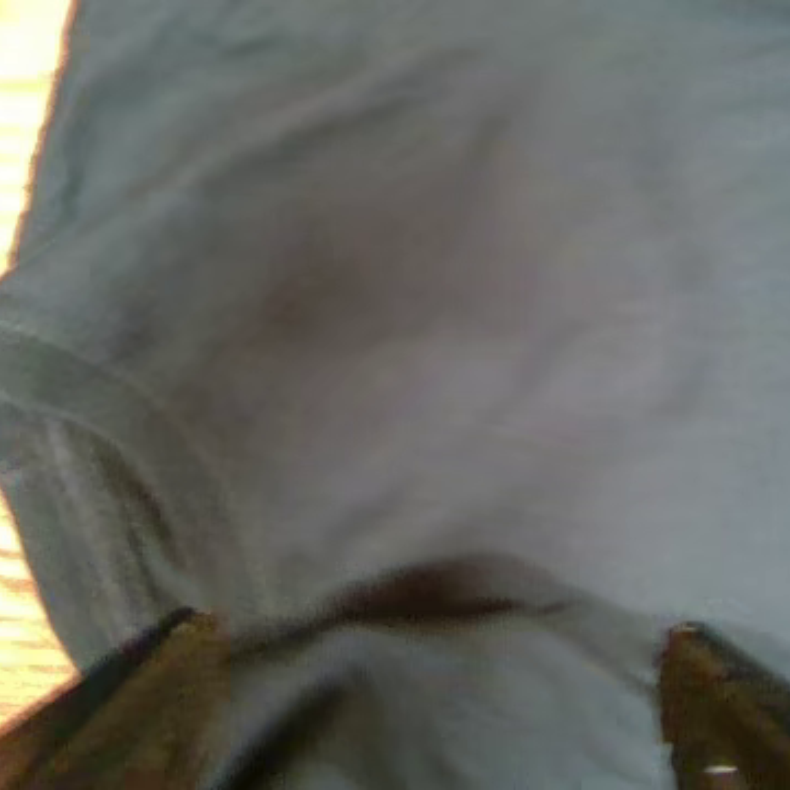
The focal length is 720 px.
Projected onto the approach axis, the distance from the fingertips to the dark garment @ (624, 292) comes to 0.090 m.
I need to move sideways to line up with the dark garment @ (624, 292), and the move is 0.043 m to the right.
